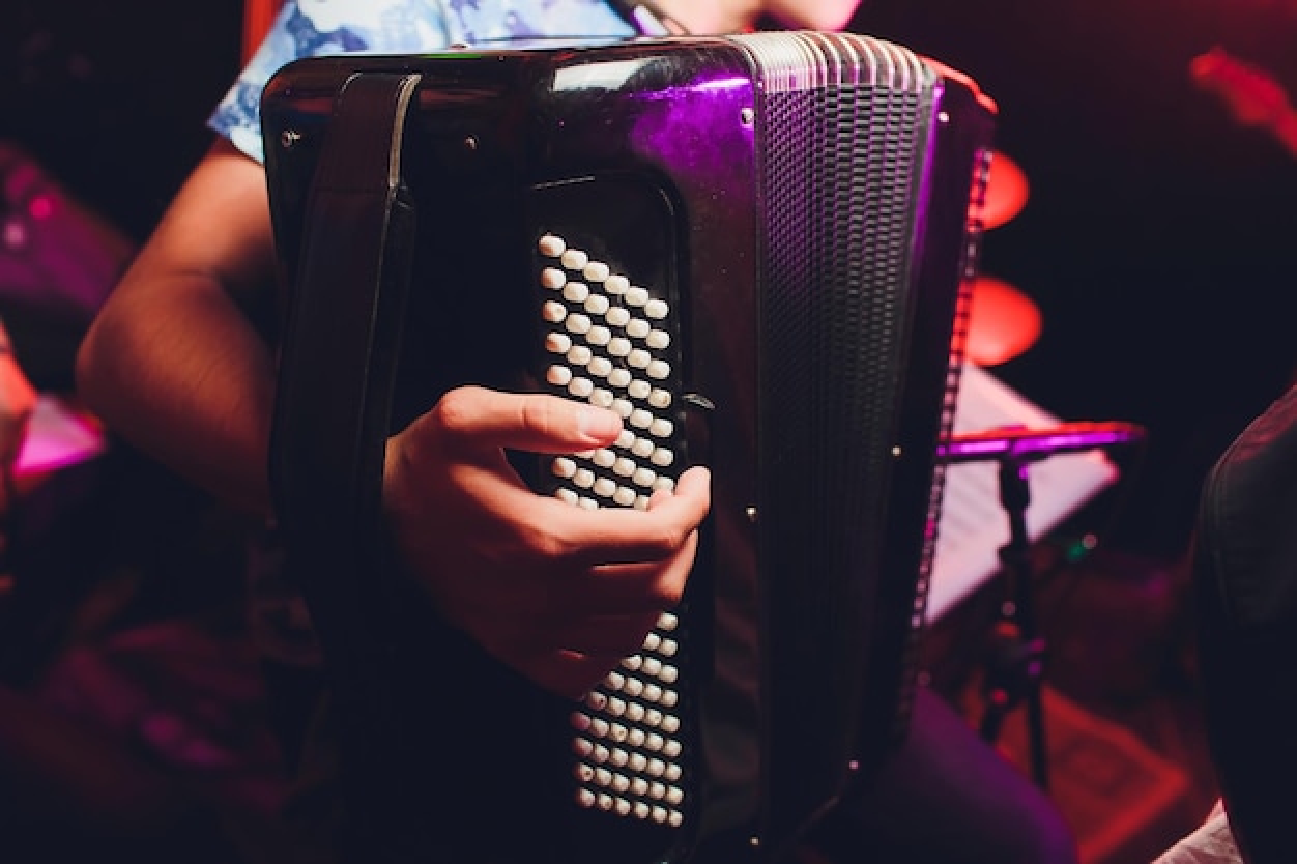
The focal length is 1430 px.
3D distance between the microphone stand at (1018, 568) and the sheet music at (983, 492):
336 mm
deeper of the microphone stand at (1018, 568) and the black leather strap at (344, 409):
The microphone stand
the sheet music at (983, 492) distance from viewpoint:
1484 mm
